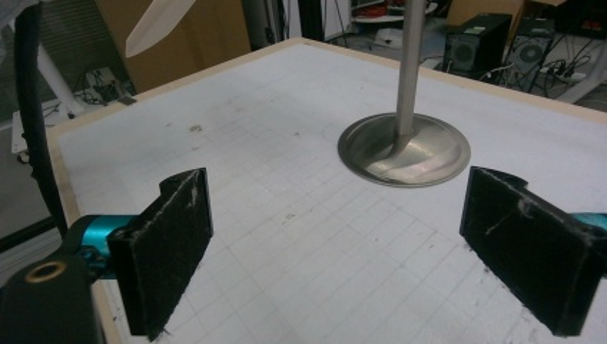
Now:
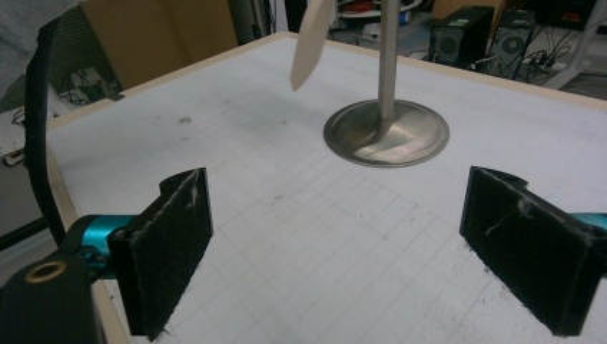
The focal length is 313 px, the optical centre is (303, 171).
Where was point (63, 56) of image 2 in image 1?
[79, 56]
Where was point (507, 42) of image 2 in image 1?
[525, 50]
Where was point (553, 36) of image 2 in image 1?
[573, 45]
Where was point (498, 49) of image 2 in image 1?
[516, 58]
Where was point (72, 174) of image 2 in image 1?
[80, 181]
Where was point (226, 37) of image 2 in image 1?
[240, 42]
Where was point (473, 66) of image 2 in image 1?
[488, 75]
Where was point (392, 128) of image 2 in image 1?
[410, 144]
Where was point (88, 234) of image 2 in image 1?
on the gripper
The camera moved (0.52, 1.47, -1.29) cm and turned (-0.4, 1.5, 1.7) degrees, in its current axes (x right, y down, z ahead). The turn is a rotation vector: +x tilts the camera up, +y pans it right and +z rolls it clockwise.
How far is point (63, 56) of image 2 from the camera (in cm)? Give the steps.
Match in image 1: (79, 56)
Lens distortion: small
Without the rotation = (79, 56) rotated by (0.4, -1.5, -1.7) degrees = (62, 58)
Disparity in y = 58 - 56 = 2 px, too small to triangulate
Depth by eye ≈ 240.7 cm
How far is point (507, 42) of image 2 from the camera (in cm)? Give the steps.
Match in image 1: (525, 50)
Lens distortion: small
Without the rotation = (525, 50) rotated by (0.4, -1.5, -1.7) degrees = (510, 43)
Disparity in x = 510 - 507 = 3 px, too small to triangulate
Depth by eye ≈ 146.0 cm
